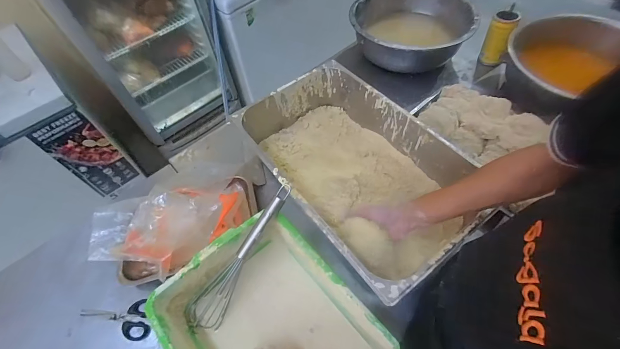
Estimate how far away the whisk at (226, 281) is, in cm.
55.6
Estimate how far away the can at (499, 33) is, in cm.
90.6
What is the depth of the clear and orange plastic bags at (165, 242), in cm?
63.9
